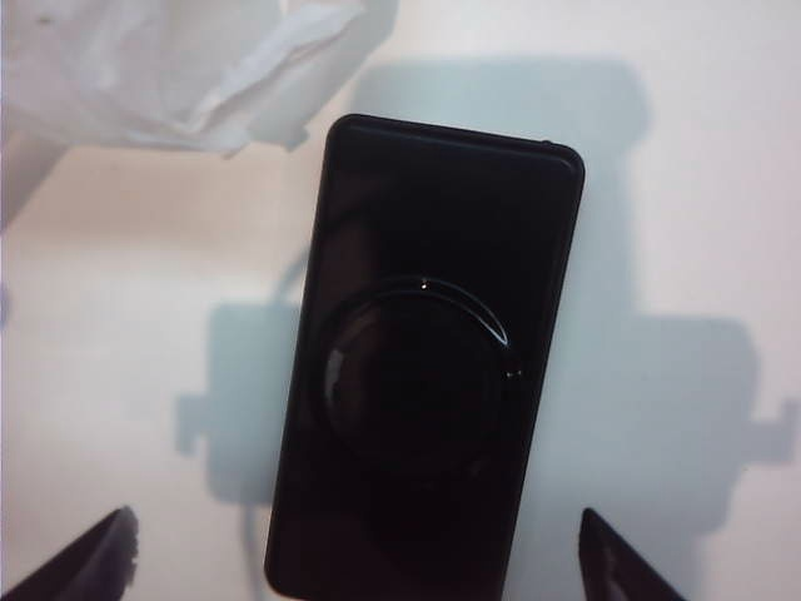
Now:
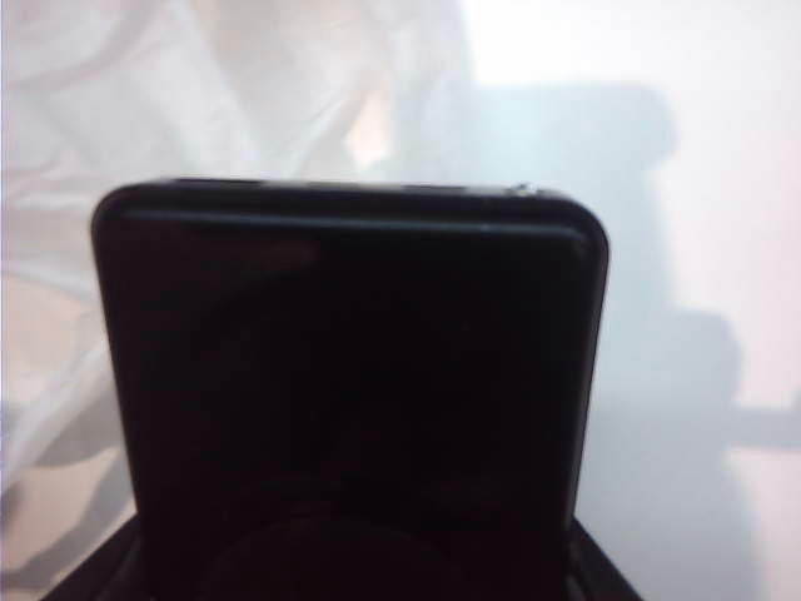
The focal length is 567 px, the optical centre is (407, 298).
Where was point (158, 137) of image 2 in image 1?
out of view
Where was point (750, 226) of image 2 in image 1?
[706, 49]
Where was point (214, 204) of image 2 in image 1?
on the gripper
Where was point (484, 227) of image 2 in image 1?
moved
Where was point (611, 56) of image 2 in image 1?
out of view
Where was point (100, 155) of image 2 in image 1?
out of view
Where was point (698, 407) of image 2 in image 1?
[636, 264]
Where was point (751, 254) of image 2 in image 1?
[706, 84]
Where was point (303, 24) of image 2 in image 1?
out of view
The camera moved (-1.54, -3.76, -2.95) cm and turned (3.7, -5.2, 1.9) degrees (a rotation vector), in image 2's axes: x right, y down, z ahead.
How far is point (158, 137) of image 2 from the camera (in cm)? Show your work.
Match in image 1: out of view, so can't triangulate
Depth ≈ 21.7 cm
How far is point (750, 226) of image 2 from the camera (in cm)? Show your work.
Match in image 1: (706, 49)
Lens distortion: small
Corrected for the turn = (706, 49) rotated by (-3.7, 5.2, -1.9) degrees = (758, 69)
Disparity in y = 69 - 226 = -157 px
Pixels from centre = 69 - 298 = -229 px
Depth = (focal length × move down - pixels from centre × move ahead) / disparity = (567 × (-3.76) - (-229) × (-2.95)) / (-157) = (-2131.92 - 675.55) / (-157) = -2807.47 / (-157) = 17.9 cm
